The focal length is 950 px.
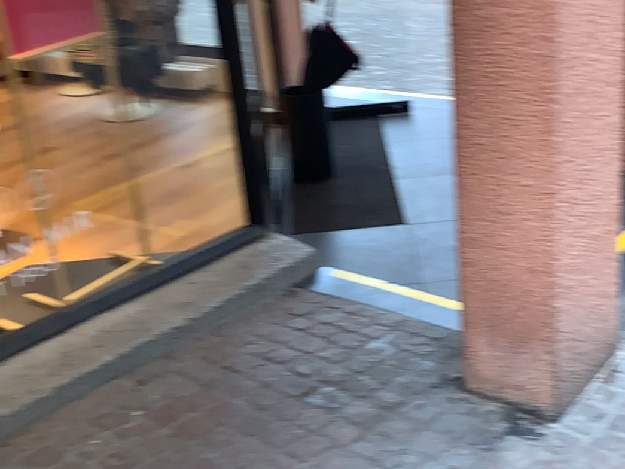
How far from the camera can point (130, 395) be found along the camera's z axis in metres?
2.86

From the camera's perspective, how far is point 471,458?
2496mm

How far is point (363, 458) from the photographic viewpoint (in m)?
2.52

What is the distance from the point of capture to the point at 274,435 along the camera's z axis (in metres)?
2.64

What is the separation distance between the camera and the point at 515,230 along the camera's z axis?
249cm

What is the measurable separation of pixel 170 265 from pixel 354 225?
1.38m

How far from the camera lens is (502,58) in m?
2.35

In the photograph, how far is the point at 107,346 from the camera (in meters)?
2.97

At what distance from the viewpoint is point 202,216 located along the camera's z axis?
16.4 ft

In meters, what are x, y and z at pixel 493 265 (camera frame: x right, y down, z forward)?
(0.50, 0.09, 2.60)

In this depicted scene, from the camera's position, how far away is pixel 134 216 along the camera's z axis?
4981 millimetres

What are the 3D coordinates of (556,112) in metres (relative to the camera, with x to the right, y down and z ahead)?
(0.60, -0.30, 2.27)

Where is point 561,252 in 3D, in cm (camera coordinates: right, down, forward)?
(64, 5, 240)
